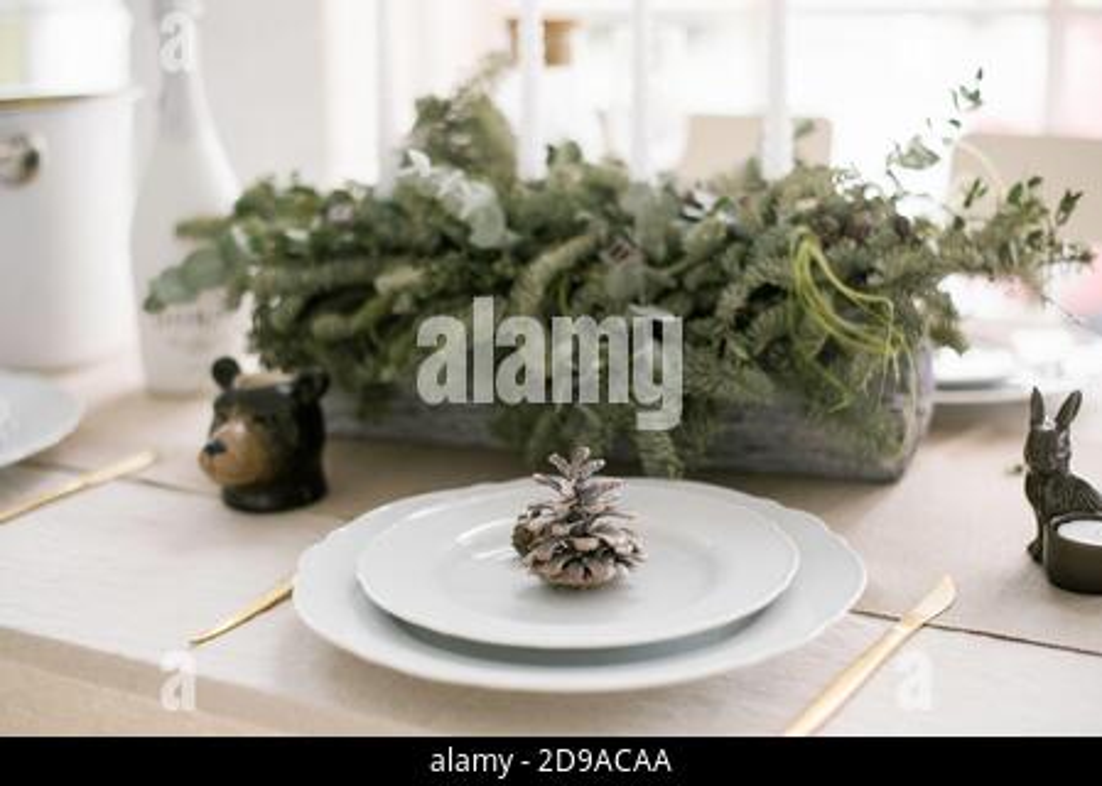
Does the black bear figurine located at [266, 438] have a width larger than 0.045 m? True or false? true
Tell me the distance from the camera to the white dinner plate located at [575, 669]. around 1.14 m
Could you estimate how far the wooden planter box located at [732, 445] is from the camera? around 1.44 m
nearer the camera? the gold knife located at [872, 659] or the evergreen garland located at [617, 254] the gold knife
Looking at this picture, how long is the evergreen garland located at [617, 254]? around 0.54 m
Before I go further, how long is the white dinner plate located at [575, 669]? around 0.27 m
